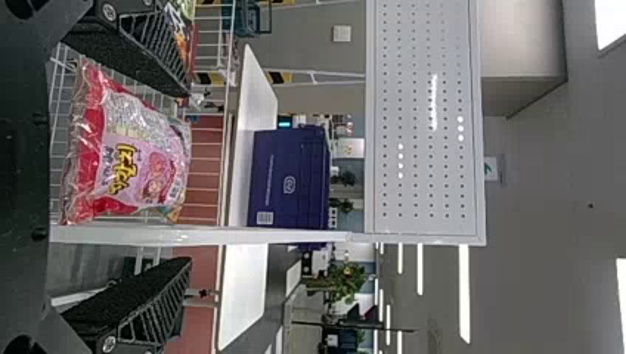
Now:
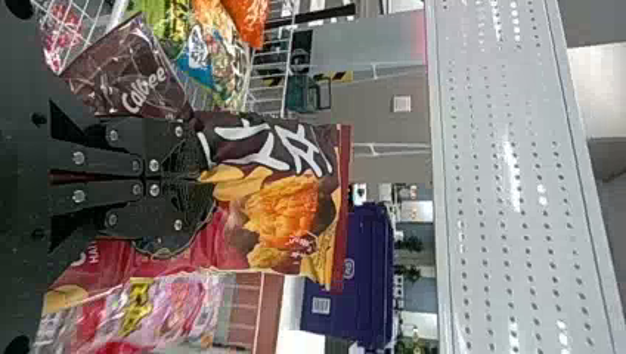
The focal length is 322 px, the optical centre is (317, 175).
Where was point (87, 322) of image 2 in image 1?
[87, 171]
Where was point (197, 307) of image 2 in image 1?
[169, 181]
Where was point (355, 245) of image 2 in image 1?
[295, 164]
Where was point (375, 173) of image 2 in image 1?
[315, 102]
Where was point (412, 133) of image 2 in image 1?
[350, 63]
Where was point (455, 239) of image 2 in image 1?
[380, 129]
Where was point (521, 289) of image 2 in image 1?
[424, 164]
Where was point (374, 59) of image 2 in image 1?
out of view
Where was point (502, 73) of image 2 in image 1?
out of view
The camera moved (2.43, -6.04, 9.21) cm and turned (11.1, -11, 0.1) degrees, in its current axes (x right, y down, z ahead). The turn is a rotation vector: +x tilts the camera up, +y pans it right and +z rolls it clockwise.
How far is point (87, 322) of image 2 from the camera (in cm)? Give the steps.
Match in image 1: (87, 171)
Lens distortion: small
Corrected for the turn = (87, 171) rotated by (-11.1, 11, -0.1) degrees = (167, 232)
Disparity in y = 232 - 322 = -90 px
Pixels from centre = 232 - 175 = 57 px
Depth = (focal length * move down - pixels from centre * move ahead) / disparity = (322 * (-6.04) - 57 * 9.21) / (-90) = (-1944.88 - 524.97) / (-90) = -2469.85 / (-90) = 27.4 cm
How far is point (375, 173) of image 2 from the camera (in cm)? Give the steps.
Match in image 1: (315, 102)
Lens distortion: small
Corrected for the turn = (315, 102) rotated by (-11.1, 11, -0.1) degrees = (377, 165)
Disparity in y = 165 - 173 = -8 px, too small to triangulate
Depth by eye ~ 273.2 cm
